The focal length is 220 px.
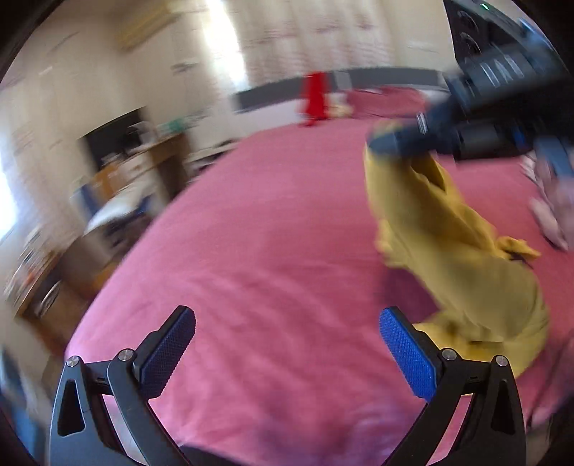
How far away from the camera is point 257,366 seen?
0.23 metres

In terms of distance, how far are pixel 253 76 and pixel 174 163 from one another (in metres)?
1.13

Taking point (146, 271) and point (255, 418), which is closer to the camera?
point (255, 418)

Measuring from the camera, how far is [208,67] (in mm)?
1453

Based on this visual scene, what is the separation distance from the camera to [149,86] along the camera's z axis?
1557mm

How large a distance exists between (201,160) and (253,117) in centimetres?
61.1

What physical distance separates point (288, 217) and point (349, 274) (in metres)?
0.21

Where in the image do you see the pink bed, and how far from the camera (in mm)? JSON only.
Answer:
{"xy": [251, 233], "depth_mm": 457}

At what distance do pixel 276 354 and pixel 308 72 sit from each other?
6.413 ft

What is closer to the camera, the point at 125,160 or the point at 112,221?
the point at 112,221

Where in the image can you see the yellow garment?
(456, 258)

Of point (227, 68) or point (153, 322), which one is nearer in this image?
point (153, 322)

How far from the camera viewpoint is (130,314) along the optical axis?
1.162ft

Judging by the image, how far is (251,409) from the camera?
0.624 ft

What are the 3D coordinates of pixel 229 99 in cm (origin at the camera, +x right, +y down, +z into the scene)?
(-51.9, -128.7, 161.7)

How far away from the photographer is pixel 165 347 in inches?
2.85

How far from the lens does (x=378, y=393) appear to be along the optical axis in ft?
0.57

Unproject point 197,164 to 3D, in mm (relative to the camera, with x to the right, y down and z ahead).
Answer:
(-837, -738, 1850)

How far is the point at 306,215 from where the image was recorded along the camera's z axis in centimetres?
45.5
